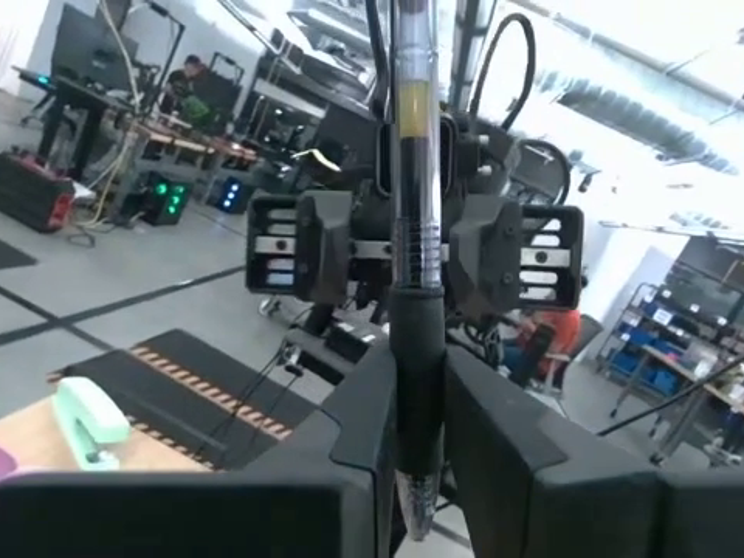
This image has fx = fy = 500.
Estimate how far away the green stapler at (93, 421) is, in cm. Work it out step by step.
Actual span ≈ 6.1 cm
Edge pixels: (65, 436), (119, 409)
Apparent span = √((119 - 65)² + (436 - 409)²) = 60 px
Distance from the camera = focal length · actual span / apparent span = 500 · 6.1 / 60 = 50.8 cm
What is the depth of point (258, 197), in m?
0.287
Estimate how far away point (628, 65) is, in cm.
372.8
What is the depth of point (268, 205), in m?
0.286
